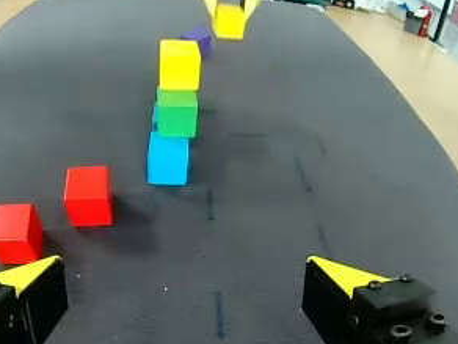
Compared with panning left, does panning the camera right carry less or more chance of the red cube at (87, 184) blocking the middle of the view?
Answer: Less
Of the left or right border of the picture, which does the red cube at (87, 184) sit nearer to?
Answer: Left
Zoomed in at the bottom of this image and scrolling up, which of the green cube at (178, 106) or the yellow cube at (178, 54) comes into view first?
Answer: The green cube
